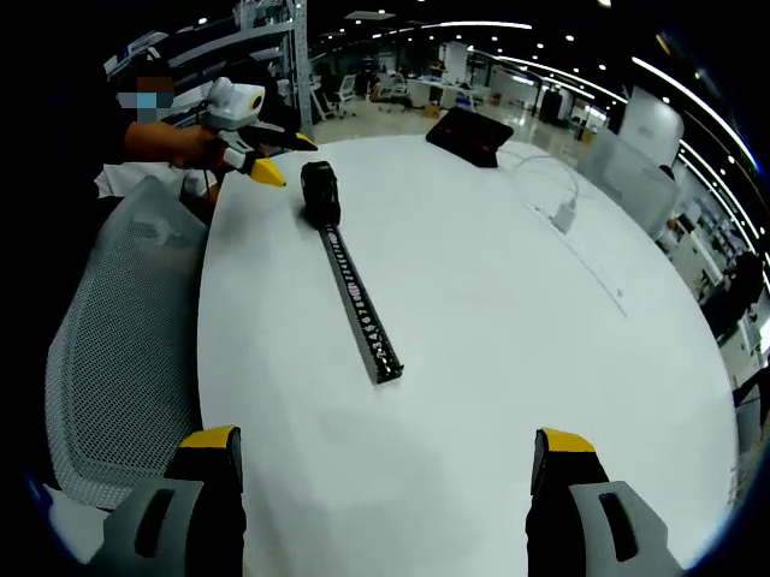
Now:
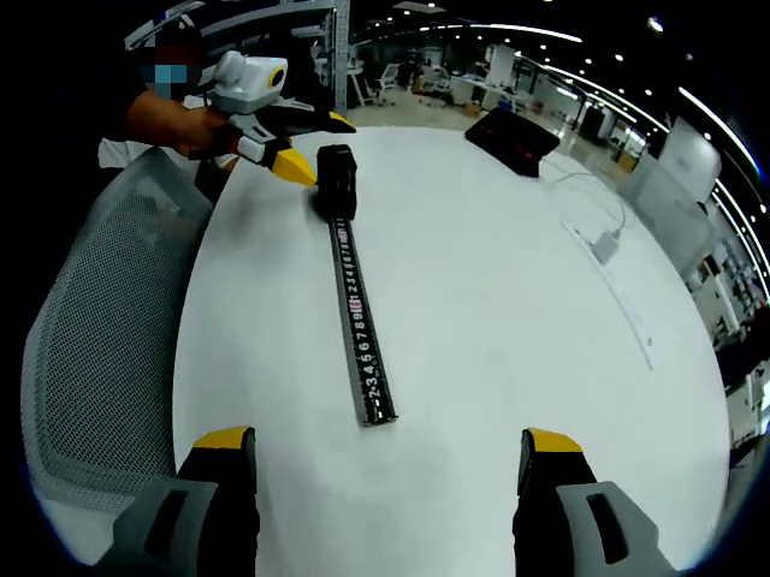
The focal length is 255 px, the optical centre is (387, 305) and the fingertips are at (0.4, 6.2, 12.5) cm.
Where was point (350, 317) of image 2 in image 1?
[353, 304]
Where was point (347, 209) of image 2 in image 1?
[333, 216]
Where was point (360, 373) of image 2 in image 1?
[372, 351]
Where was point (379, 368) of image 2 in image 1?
[387, 344]
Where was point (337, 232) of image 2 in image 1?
[328, 236]
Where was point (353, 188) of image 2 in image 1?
[336, 198]
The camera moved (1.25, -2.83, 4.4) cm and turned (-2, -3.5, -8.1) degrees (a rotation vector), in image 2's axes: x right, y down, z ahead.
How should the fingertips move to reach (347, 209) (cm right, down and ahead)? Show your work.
Same point in image 1: (333, 216)
Lens distortion: small
With the camera's turn undone = (333, 216) rotated by (2, 3.5, 8.1) degrees = (362, 201)
Disparity in x = 362 − 347 = 15 px
Pixels from centre = 362 − 387 = -25 px
Depth = (focal length × move right − pixels from centre × move ahead) ÷ disparity = (255 × 1.25 − (-25) × 4.4) ÷ 15 = (318.75 − (-110)) ÷ 15 = 428.75 ÷ 15 = 28.6 cm
Right of the camera ≈ -4.8 cm
Down from the camera ≈ -11.5 cm
From the fingertips = (right, down, depth) − fingertips = (-4.8, -11.5, 28.6) − (0.4, 6.2, 12.5) = (-5.2, -17.7, 16.1) cm
Between the fingers? no
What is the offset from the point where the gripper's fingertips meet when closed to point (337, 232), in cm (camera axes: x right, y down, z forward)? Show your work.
Same point in image 1: (328, 236)
Lens distortion: small
With the camera's turn undone = (328, 236) rotated by (2, 3.5, 8.1) degrees = (354, 221)
Disparity in x = 354 − 337 = 17 px
Pixels from centre = 354 − 387 = -33 px
Depth = (focal length × move right − pixels from centre × move ahead) ÷ disparity = (255 × 1.25 − (-33) × 4.4) ÷ 17 = (318.75 − (-145.2)) ÷ 17 = 463.95 ÷ 17 = 27.3 cm
Right of the camera ≈ -5.5 cm
Down from the camera ≈ -8.2 cm
From the fingertips = (right, down, depth) − fingertips = (-5.5, -8.2, 27.3) − (0.4, 6.2, 12.5) = (-5.9, -14.4, 14.8) cm
Between the fingers? no
